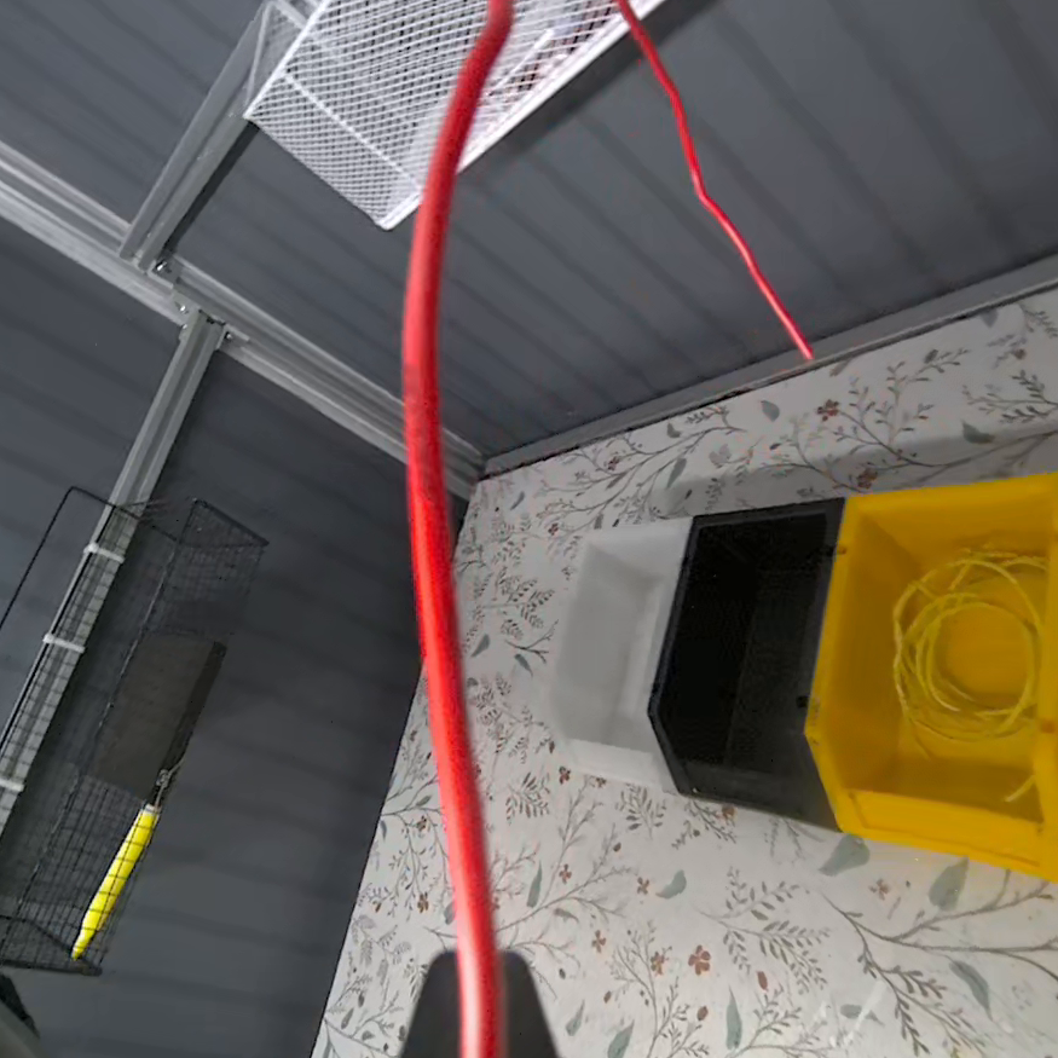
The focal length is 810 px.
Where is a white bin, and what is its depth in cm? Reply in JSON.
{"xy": [625, 579], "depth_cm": 70.4}
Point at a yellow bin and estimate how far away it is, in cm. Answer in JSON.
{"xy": [988, 802], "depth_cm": 43.3}
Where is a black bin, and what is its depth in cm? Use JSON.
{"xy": [755, 579], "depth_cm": 61.3}
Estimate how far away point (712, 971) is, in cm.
52.8
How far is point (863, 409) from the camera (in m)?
0.615
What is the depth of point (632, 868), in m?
0.613
